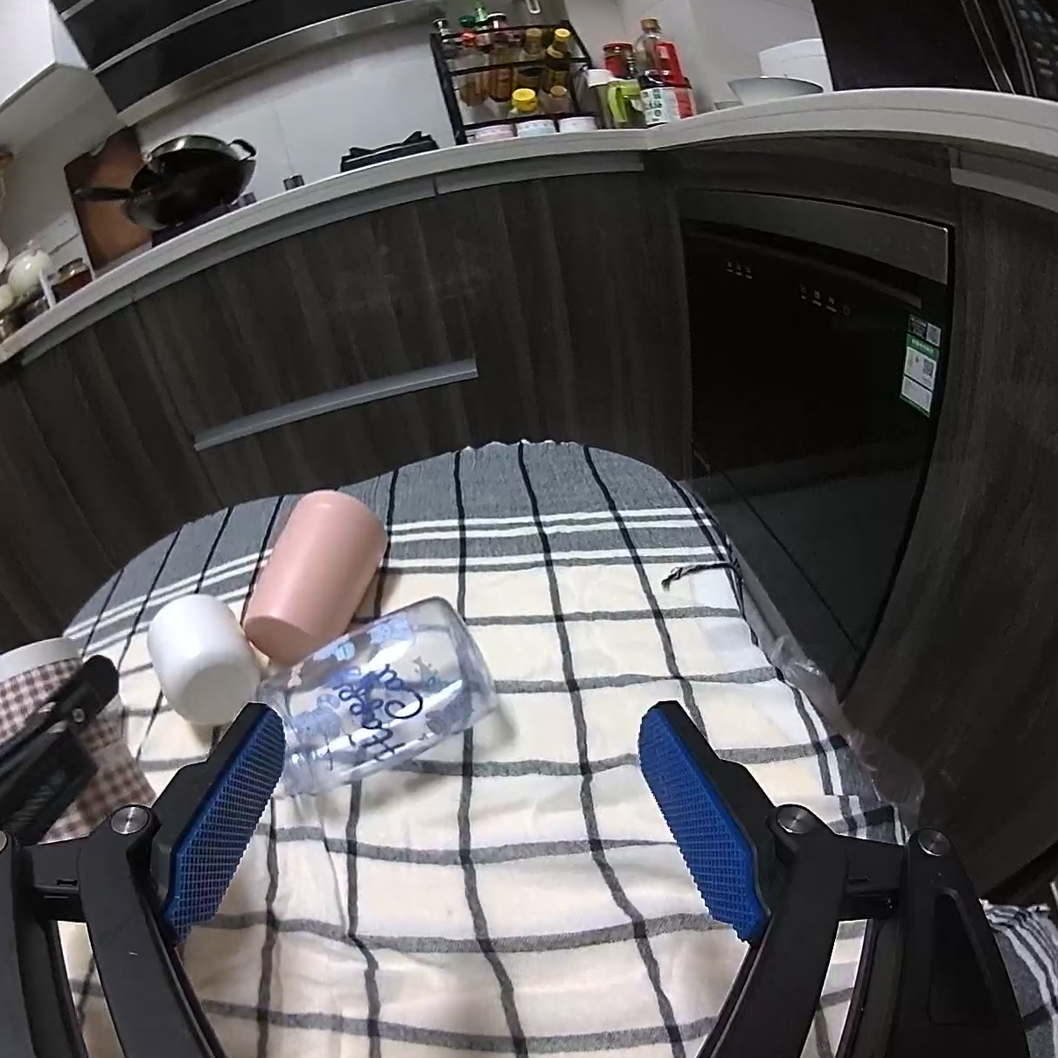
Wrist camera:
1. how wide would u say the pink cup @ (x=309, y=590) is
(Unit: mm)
66 mm
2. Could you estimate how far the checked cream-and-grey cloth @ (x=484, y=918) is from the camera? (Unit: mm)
196 mm
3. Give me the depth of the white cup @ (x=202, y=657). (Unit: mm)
284 mm
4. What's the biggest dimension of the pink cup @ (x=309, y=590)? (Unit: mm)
120 mm
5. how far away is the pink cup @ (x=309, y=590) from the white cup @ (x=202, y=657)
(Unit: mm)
78 mm
